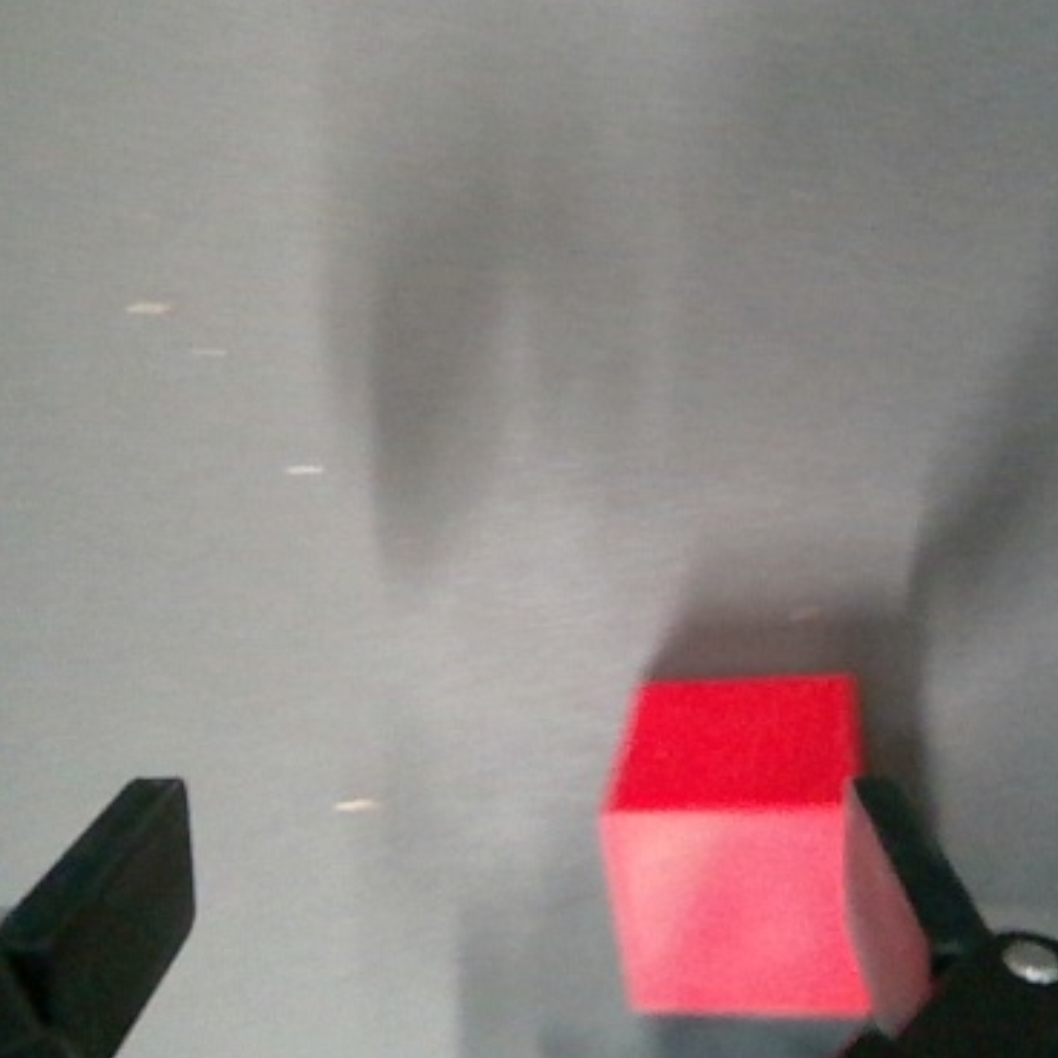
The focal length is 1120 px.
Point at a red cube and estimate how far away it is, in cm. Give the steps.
Position in the image: (728, 780)
Edge pixels: (728, 680), (736, 1014)
Size in pixels = sqrt((736 - 728)^2 + (1014 - 680)^2) = 334 px
True size ≈ 4.8 cm
Depth = focal length * true size / size in pixels = 1120 * 4.8 / 334 = 16.1 cm
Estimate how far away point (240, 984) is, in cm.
22.4
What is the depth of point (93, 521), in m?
0.199
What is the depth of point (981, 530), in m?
0.166
